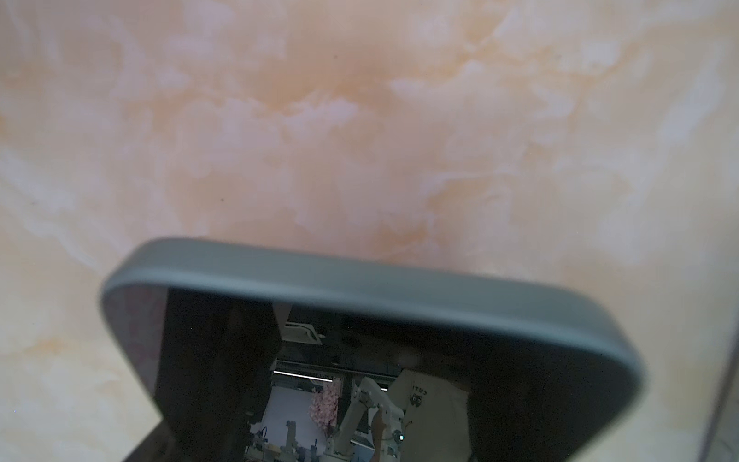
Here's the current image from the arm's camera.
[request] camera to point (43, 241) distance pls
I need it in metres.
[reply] 0.072 metres
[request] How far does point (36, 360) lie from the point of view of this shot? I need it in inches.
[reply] 3.5 inches
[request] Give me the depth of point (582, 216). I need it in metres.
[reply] 0.067 metres
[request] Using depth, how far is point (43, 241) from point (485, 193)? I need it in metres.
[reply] 0.109 metres
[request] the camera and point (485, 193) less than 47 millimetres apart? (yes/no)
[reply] no
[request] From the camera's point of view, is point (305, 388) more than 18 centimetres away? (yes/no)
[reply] no
